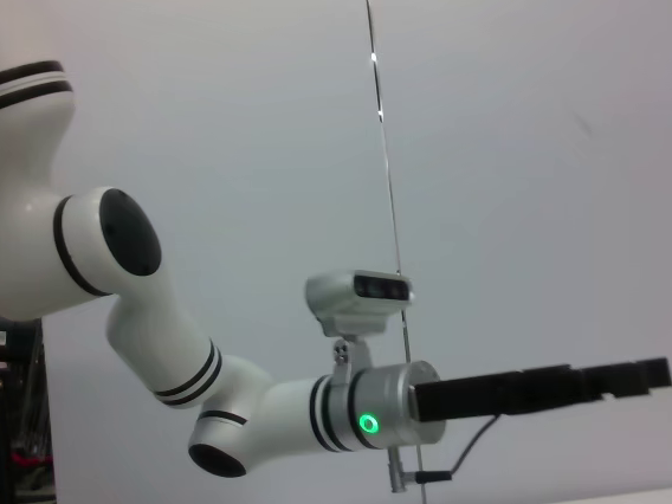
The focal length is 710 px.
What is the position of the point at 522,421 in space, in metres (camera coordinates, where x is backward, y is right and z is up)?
(-0.834, 0.216, -0.197)

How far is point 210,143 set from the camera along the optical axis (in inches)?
32.76

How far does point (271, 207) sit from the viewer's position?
832 mm

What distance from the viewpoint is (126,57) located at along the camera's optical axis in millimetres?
830

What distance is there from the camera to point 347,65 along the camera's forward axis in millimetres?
831

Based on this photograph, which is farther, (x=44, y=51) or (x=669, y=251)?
(x=669, y=251)

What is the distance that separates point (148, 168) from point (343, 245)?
24.2 cm

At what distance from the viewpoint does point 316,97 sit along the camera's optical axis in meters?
0.832

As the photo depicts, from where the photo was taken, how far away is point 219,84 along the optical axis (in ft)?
2.729

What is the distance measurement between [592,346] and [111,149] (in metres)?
0.598

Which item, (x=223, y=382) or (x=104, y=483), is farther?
(x=104, y=483)

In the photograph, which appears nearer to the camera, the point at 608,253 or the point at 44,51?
the point at 44,51

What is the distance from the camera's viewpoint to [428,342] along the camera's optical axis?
0.830 metres

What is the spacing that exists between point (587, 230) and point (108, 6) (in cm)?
60.7

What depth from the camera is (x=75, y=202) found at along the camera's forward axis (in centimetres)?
46.0

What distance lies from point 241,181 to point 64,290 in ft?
1.289

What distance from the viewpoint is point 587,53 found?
826 millimetres

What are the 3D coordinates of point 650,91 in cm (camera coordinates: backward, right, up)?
(-82.9, 35.8, 18.3)

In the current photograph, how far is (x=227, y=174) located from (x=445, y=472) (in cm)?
42.2

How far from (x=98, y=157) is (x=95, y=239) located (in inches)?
16.13

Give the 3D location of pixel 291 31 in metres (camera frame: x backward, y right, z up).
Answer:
(-0.831, -0.051, 0.254)
